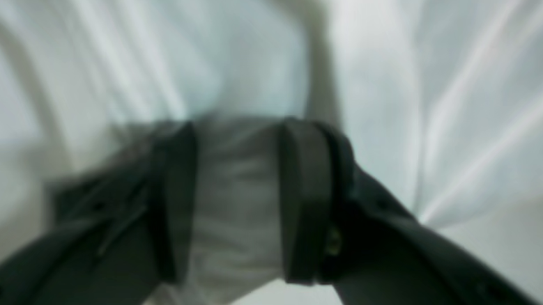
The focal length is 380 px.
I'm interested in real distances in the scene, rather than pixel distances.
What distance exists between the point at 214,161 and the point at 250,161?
0.036 ft

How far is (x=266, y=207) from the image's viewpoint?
0.116 metres

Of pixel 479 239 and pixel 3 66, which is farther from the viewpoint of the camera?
pixel 479 239

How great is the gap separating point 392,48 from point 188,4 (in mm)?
62

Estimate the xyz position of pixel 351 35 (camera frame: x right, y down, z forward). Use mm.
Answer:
(24, -35, 116)

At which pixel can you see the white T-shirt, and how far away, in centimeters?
(491, 53), 12.7 centimeters

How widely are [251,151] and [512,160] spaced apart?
9.0 cm

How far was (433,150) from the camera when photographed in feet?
0.416

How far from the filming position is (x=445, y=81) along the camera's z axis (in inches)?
4.93

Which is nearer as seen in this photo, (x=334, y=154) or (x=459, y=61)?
(x=334, y=154)

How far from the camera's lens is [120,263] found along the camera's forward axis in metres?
0.078

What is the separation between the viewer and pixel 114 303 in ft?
0.257

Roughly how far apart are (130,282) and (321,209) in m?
0.047

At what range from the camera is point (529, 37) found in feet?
0.422

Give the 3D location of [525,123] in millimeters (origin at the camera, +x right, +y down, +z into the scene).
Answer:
(85, -10, 133)

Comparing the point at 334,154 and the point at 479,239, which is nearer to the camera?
the point at 334,154

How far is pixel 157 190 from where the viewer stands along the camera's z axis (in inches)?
3.44

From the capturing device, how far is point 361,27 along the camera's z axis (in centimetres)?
11.7
